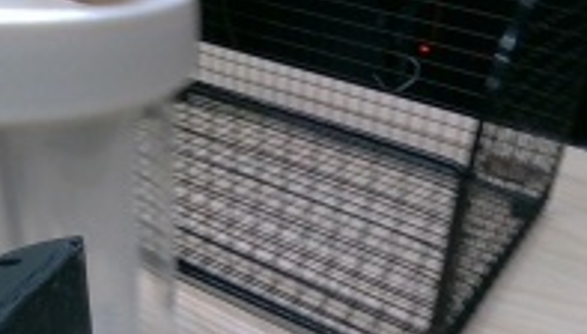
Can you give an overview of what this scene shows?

A black wire mesh container sits on a pale, wood-like surface, with a dark area behind it. In the blurry left foreground is a clear container with a white top, and a dark piece pokes in at the lower left corner.

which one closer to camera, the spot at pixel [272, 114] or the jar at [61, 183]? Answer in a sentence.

When the spot at pixel [272, 114] and the jar at [61, 183] are compared by distance to the camera, the closer is the jar at [61, 183].

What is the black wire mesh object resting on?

A pale, wood-like surface

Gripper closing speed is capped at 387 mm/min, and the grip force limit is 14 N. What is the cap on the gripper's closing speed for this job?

The gripper's closing speed is capped at 387 mm/min.

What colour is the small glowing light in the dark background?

Red

